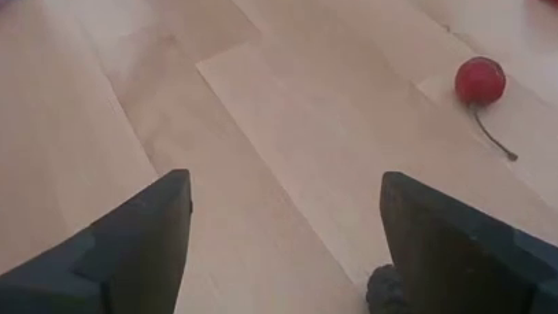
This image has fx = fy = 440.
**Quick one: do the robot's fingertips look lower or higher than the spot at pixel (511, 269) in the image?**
Higher.

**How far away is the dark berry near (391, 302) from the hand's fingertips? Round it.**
Roughly 0.07 m.

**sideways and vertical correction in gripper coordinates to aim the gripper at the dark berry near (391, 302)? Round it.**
0.04 m to the right, then 0.06 m down.

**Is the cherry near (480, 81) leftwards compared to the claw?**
Nope.

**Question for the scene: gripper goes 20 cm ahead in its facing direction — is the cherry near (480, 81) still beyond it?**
Nope.

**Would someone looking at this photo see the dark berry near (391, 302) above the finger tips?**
Nope.

